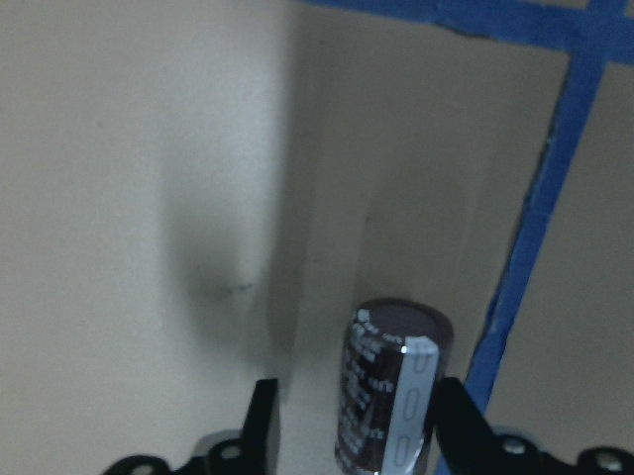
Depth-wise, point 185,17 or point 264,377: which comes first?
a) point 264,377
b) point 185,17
b
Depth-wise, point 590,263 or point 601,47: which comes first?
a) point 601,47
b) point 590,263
a
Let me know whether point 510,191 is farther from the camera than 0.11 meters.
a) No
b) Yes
b
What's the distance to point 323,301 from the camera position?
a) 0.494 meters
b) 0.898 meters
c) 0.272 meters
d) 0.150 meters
d
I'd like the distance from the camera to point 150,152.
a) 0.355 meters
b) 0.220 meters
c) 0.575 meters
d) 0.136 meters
d
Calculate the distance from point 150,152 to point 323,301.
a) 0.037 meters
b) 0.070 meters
b
